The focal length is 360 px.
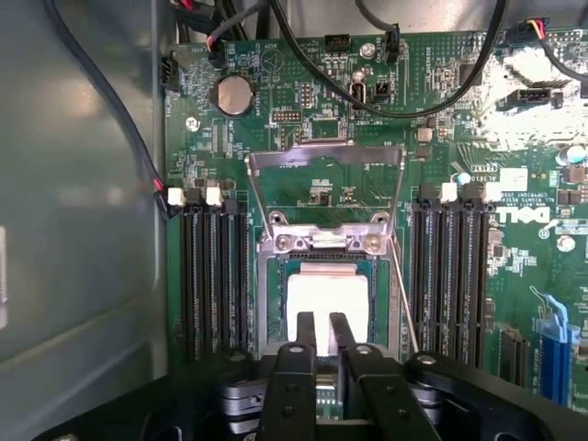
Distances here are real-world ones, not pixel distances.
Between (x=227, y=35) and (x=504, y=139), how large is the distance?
0.16 meters

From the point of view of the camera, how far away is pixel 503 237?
0.613 feet

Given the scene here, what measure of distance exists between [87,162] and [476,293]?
0.632ft

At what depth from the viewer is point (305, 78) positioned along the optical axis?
19.3 centimetres

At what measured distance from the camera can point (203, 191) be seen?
0.20m

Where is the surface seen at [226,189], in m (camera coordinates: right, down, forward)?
(-0.037, -0.019, 0.202)

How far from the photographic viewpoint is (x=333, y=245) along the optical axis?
189 millimetres

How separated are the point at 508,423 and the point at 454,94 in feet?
0.49

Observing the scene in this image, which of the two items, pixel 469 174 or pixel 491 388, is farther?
pixel 469 174

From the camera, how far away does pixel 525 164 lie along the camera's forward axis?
18.4cm

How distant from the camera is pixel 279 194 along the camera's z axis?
19.8cm

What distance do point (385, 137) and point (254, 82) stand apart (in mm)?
77

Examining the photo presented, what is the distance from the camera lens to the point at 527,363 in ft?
0.62

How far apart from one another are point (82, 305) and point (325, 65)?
0.532 feet

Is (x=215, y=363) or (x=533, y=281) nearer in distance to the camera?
(x=215, y=363)

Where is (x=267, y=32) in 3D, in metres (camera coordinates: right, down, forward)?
(-0.015, -0.112, 0.210)

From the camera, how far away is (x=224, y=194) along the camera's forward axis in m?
0.20

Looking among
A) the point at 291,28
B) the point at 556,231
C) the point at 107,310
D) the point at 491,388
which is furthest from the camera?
the point at 291,28

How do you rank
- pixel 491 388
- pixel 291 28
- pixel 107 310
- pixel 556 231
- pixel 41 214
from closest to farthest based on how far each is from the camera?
pixel 491 388 < pixel 41 214 < pixel 107 310 < pixel 556 231 < pixel 291 28

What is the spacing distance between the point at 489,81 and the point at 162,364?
0.774 ft

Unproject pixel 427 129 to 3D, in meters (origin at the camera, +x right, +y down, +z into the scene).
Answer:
(0.069, -0.049, 0.186)

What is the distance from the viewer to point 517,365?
18.1 centimetres

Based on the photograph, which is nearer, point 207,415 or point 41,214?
point 207,415
